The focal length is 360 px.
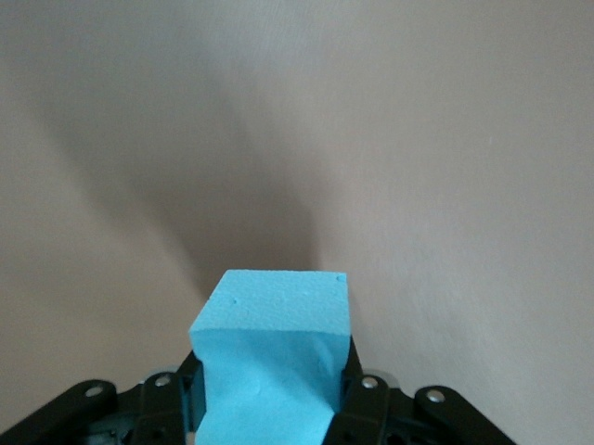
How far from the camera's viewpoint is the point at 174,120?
199mm

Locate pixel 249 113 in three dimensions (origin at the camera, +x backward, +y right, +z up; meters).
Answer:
(-0.196, -0.028, 0.062)

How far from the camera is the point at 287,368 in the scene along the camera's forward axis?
0.120m

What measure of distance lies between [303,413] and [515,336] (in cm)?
15.9

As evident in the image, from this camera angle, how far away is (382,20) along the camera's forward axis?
18.3 centimetres

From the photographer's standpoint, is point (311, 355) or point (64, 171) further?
point (64, 171)

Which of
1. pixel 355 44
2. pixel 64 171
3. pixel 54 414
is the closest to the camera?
pixel 54 414

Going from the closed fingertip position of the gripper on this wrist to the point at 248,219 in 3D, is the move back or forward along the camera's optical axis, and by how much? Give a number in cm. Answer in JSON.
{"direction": "forward", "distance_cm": 4.5}

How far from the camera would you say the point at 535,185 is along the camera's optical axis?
0.646 feet

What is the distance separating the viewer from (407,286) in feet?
0.698

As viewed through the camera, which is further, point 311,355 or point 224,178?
point 224,178

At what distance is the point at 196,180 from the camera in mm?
206

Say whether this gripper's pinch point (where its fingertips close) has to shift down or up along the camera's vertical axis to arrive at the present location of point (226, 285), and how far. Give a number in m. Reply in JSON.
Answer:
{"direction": "up", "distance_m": 0.038}

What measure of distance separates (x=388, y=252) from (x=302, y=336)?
0.351ft

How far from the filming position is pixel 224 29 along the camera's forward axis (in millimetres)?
188

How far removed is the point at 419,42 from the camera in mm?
185

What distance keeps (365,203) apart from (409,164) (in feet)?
0.106

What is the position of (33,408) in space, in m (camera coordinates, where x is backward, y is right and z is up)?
(-0.245, -0.182, -0.125)

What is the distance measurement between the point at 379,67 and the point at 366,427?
16.9 centimetres

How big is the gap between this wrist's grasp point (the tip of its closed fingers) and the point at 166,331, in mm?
97

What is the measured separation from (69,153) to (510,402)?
1.014 ft

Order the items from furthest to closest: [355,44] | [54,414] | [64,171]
[64,171] > [355,44] > [54,414]

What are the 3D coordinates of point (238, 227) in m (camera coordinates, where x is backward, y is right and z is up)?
(-0.210, -0.036, -0.001)

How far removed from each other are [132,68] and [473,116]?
18.6 centimetres

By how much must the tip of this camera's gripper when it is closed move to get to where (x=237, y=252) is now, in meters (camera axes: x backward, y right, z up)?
(-0.049, -0.027, 0.047)

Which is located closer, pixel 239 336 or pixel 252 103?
pixel 239 336

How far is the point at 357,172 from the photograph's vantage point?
20.0cm
